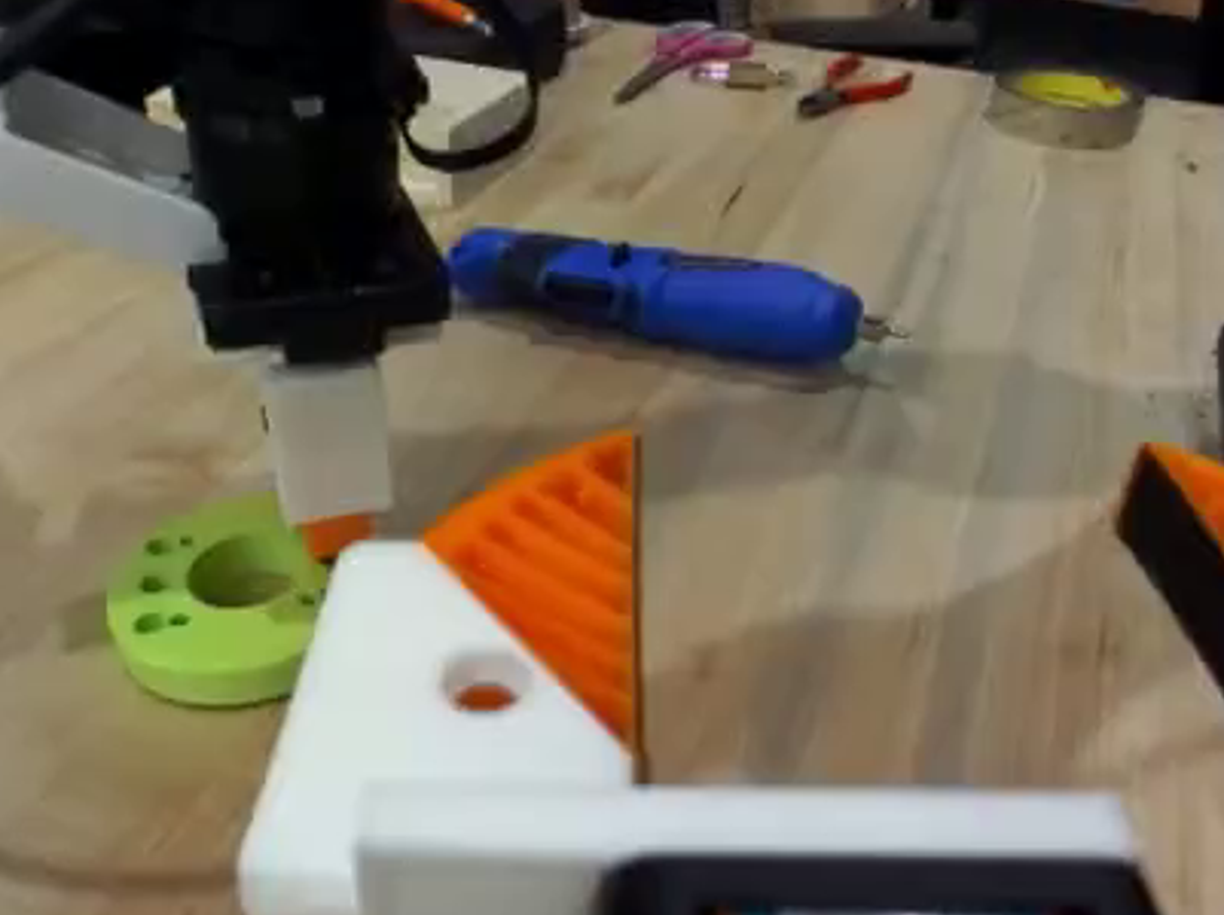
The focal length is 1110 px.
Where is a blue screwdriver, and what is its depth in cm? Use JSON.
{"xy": [709, 303], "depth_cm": 51.5}
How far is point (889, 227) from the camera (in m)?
0.668
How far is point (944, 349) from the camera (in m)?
0.550
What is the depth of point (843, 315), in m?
0.505
